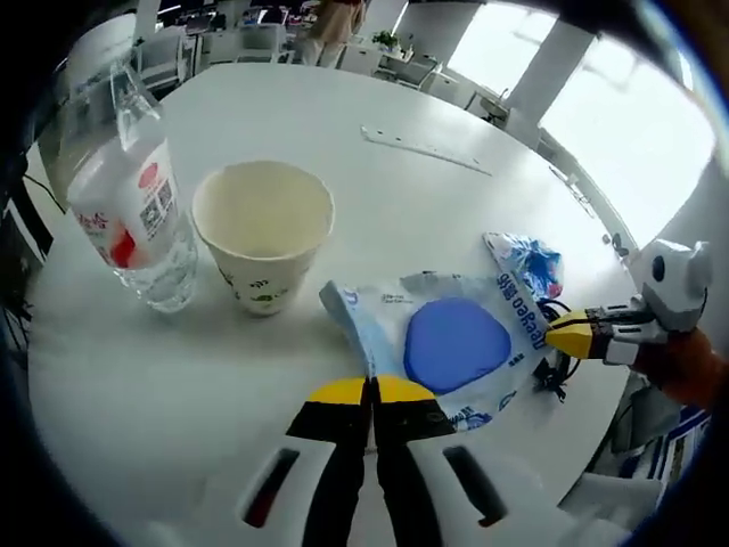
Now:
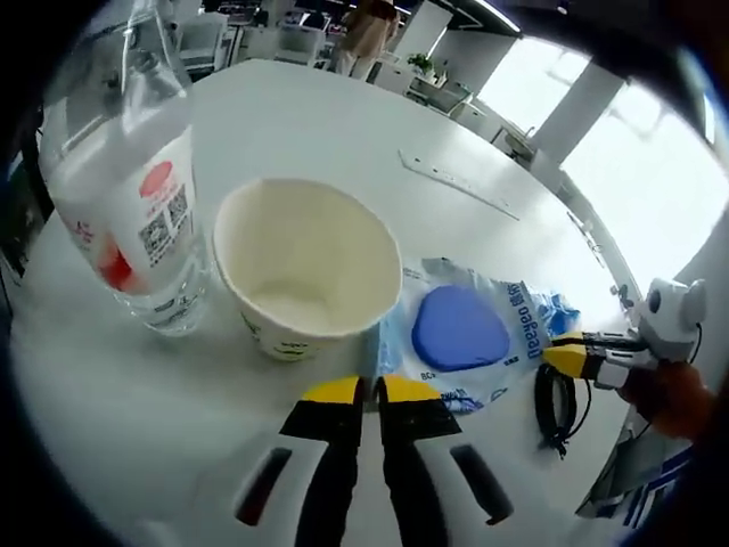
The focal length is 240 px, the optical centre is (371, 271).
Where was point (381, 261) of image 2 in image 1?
[324, 211]
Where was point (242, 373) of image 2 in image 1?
[231, 333]
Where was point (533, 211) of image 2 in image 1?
[511, 168]
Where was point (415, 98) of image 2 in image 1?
[384, 75]
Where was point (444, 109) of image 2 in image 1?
[415, 82]
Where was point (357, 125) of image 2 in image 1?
[320, 110]
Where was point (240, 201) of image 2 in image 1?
[211, 184]
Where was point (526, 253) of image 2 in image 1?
[502, 206]
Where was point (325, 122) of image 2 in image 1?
[289, 112]
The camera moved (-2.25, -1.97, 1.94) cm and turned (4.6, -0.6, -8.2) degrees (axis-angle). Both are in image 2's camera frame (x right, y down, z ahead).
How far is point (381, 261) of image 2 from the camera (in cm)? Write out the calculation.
Same point in image 1: (324, 211)
Lens distortion: small
Corrected for the turn = (324, 211) rotated by (-4.6, 0.6, 8.2) degrees = (335, 225)
Shift in x = 335 − 381 = -46 px
Pixels from centre = 335 − 371 = -36 px
Depth = (focal length × move right − pixels from centre × move ahead) ÷ shift = (240 × (-2.25) − (-36) × 1.94) ÷ (-46) = (-540 − (-69.84)) ÷ (-46) = -470.16 ÷ (-46) = 10.2 cm
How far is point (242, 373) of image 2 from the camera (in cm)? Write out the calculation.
Same point in image 1: (231, 333)
Lens distortion: too large to triangulate
Depth ≈ 11.3 cm
